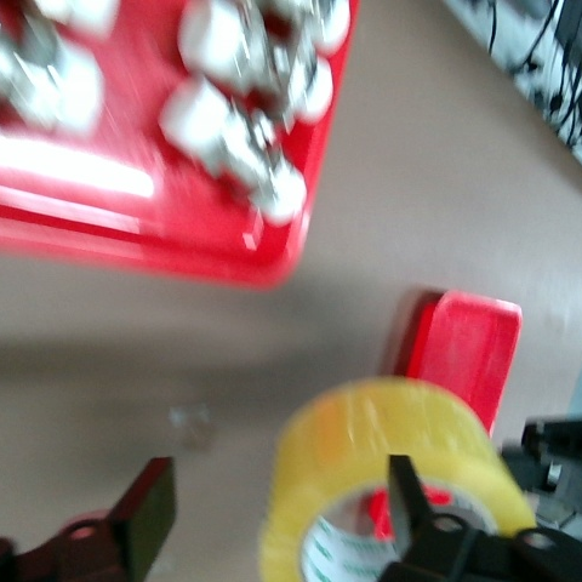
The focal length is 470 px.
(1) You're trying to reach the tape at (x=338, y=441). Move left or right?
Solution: right
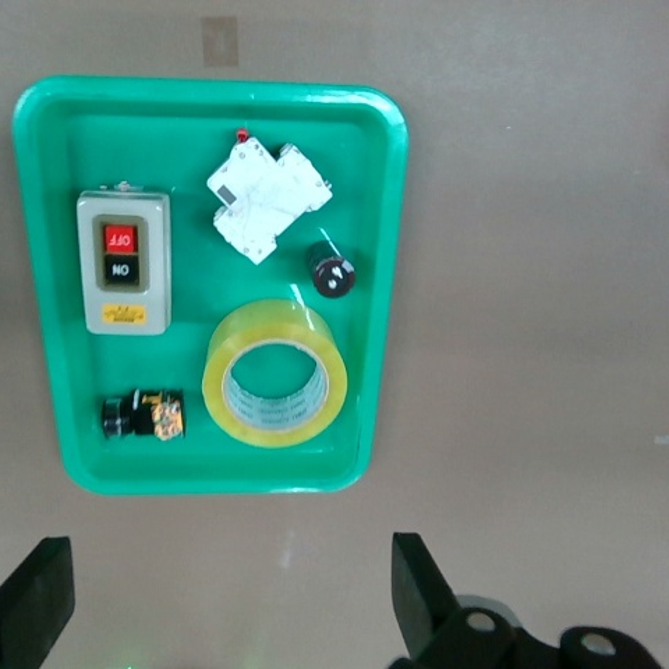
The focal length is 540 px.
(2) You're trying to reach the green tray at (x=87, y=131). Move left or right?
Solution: left
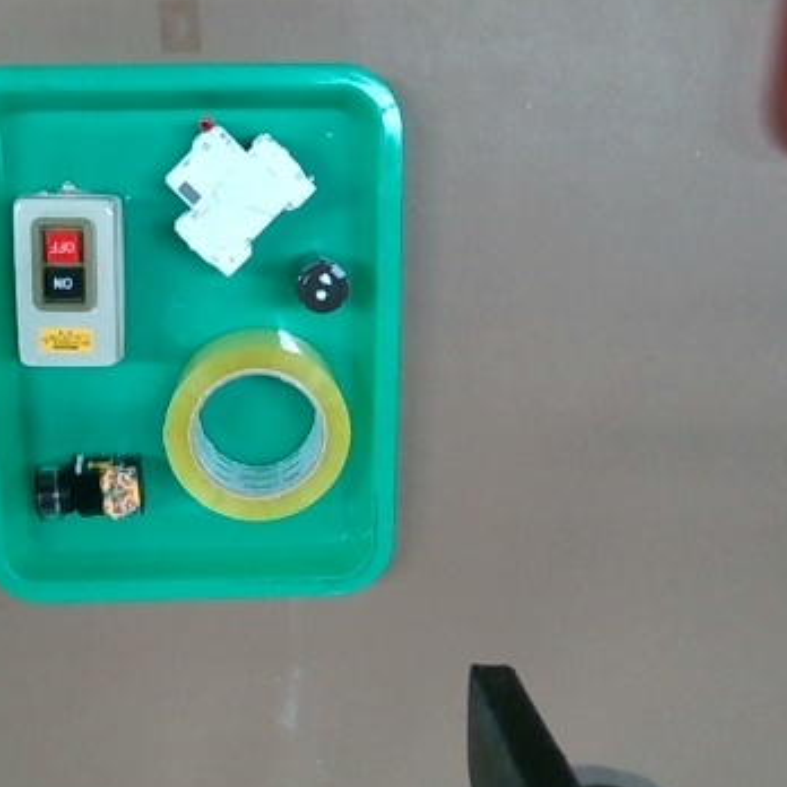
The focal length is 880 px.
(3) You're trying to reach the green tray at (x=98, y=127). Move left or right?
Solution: left
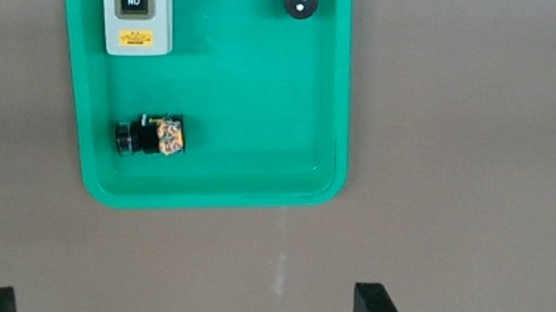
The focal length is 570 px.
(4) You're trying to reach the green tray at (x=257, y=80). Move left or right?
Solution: right
